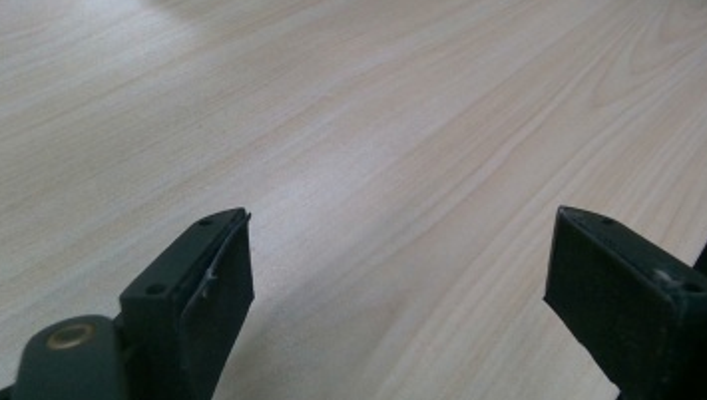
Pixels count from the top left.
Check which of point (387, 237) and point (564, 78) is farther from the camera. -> Point (564, 78).
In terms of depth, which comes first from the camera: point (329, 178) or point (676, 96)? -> Point (329, 178).
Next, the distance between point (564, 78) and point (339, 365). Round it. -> Roughly 17 cm.
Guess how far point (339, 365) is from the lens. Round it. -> Roughly 13 cm.
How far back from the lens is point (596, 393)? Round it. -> Roughly 14 cm.
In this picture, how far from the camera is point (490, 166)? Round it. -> Roughly 17 cm.
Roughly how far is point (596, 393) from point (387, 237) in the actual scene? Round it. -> Roughly 8 cm.
